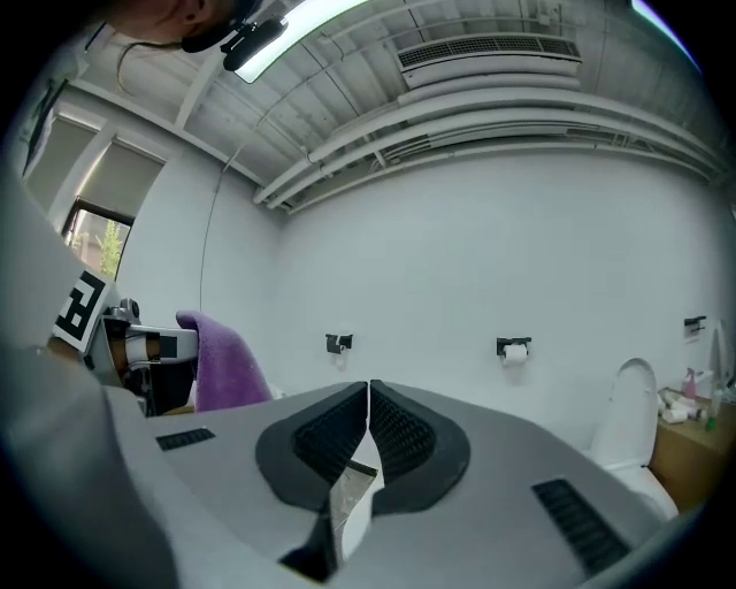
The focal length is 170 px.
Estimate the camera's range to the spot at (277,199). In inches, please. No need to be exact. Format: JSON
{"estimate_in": 65}
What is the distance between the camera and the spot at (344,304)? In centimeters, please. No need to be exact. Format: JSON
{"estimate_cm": 133}
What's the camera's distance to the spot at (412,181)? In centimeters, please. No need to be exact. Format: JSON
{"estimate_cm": 126}
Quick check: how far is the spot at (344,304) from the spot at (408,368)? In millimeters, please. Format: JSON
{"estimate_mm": 665}
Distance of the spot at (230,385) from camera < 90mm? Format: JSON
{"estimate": false}
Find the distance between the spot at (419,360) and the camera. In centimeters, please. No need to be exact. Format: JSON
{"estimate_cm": 100}
